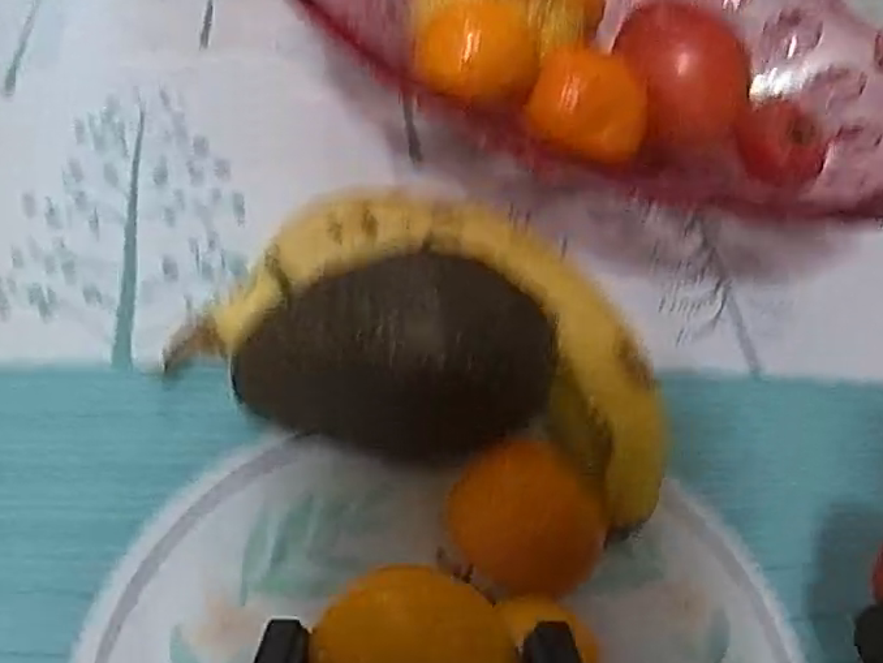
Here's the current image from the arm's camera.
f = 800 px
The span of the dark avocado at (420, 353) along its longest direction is 72 mm.
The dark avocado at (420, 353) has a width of 51 mm.
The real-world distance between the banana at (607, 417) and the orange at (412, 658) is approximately 123 mm.
